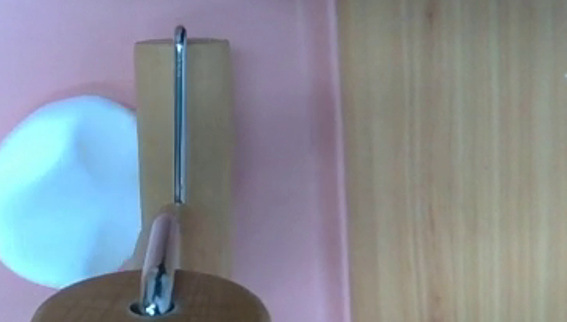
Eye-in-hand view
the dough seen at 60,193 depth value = 0.222 meters
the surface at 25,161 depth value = 0.221 meters
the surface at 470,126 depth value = 0.281 meters
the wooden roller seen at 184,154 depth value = 0.213 meters
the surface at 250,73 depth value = 0.247 meters
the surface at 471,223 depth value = 0.291 meters
